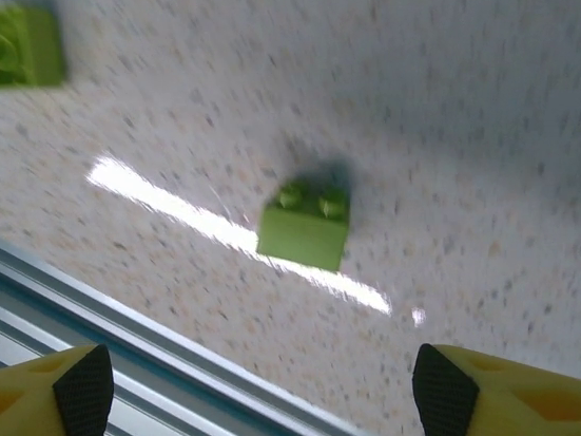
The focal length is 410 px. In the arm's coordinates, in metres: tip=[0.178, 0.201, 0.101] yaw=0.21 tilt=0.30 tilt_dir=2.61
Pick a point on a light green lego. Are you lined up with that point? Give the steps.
Light green lego: at (13, 41)
Spot straight below the gripper: (300, 264)
Offset right in the picture ≈ -0.119 m
Offset up in the picture ≈ 0.083 m
Picture right, in the arm's axes = (cos(yaw), sin(yaw)) = (cos(0.21), sin(0.21)) = (0.978, 0.208)
Picture up, in the arm's axes = (-sin(yaw), cos(yaw)) = (-0.208, 0.978)
Move = offset right × picture right + offset up × picture up = -0.119 × (0.978, 0.208) + 0.083 × (-0.208, 0.978) = (-0.134, 0.056) m
Goal = tip + move = (0.178, 0.201) + (-0.134, 0.056) = (0.044, 0.257) m
Distance to move = √((-0.134)² + 0.056²) = 0.145 m
Lined up (within 0.02 m)? 0.145 ≥ 0.02, so no
